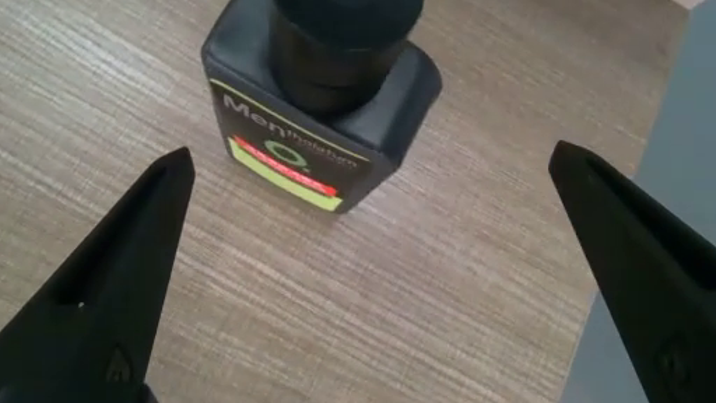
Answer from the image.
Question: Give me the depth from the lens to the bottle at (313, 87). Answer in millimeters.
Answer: 101 mm.

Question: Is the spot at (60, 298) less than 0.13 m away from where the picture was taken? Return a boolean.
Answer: True

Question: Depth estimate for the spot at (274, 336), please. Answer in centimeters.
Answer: 20.0 cm.

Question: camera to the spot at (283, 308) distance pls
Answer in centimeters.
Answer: 20.2 cm.

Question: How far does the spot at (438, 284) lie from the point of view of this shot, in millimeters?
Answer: 219 mm.

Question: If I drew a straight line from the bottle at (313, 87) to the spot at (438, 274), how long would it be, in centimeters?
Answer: 14.1 cm.

